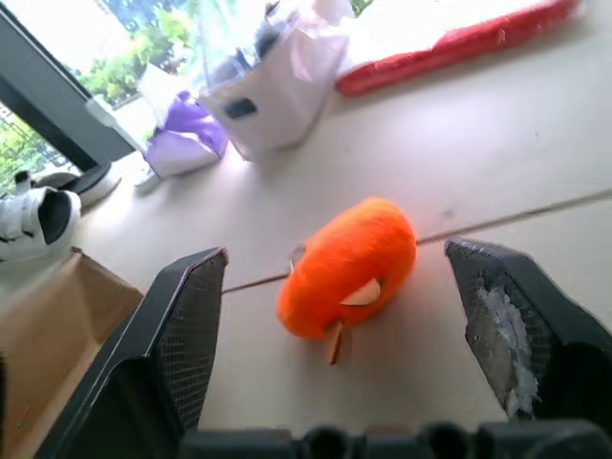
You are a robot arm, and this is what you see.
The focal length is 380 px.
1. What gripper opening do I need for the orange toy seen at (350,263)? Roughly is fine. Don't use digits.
Two inches
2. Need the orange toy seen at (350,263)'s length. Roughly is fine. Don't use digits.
Three inches
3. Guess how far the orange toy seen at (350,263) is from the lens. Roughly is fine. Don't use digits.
Seven inches
